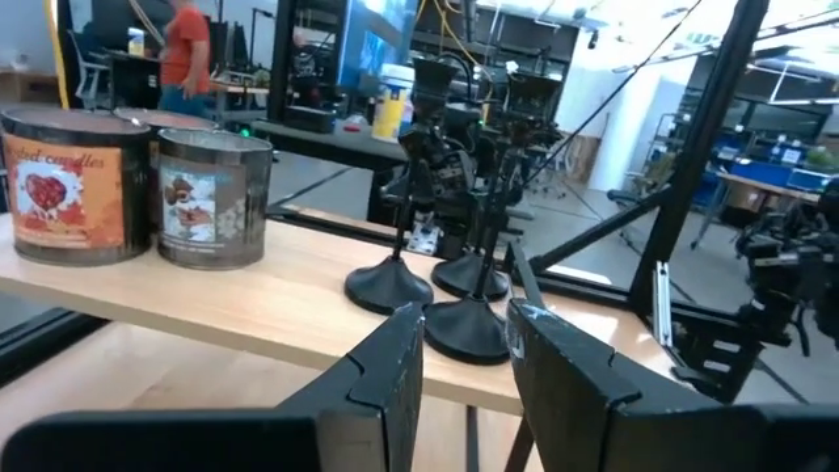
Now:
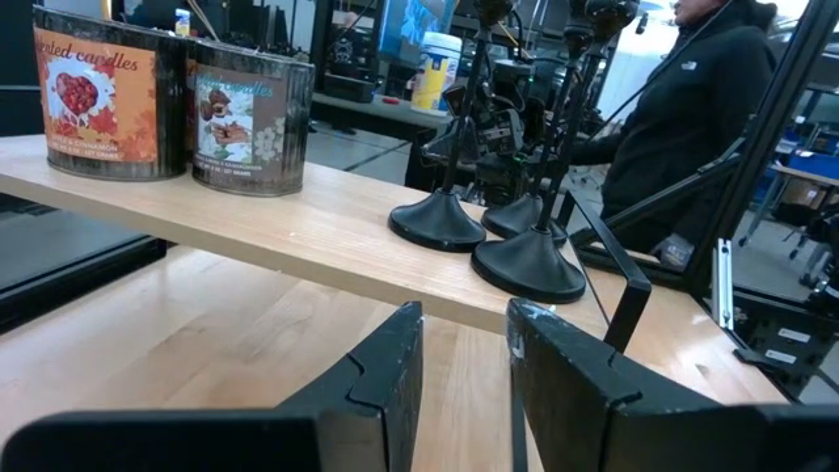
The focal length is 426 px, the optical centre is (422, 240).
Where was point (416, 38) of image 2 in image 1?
[374, 69]
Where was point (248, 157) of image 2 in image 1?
[211, 237]
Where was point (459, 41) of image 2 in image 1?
[415, 73]
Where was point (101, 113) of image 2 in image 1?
[70, 207]
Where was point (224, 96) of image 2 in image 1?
[187, 184]
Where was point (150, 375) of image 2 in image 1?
hidden
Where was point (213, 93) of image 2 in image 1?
[176, 181]
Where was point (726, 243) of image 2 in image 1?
[664, 264]
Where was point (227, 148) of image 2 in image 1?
[191, 230]
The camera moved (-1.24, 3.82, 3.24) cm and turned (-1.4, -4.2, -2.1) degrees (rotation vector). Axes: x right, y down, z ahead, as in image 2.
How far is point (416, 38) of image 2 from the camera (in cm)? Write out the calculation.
In image 1: (374, 69)
Lens distortion: small
With the camera's turn undone = (374, 69) rotated by (1.4, 4.2, 2.1) degrees = (412, 57)
Disparity in y = 57 - 38 = 19 px
Pixels from centre = 57 - 240 = -183 px
Depth = (focal length × move down - pixels from centre × move ahead) / disparity = (426 × 3.82 - (-183) × 3.24) / 19 = (1627.32 - (-592.92)) / 19 = 2220.24 / 19 = 116.9 cm
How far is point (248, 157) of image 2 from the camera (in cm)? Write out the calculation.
In image 1: (211, 237)
Lens distortion: small
With the camera's turn undone = (211, 237) rotated by (1.4, 4.2, 2.1) degrees = (249, 220)
Disparity in y = 220 - 157 = 63 px
Pixels from centre = 220 - 240 = -20 px
Depth = (focal length × move down - pixels from centre × move ahead) / disparity = (426 × 3.82 - (-20) × 3.24) / 63 = (1627.32 - (-64.8)) / 63 = 1692.12 / 63 = 26.9 cm
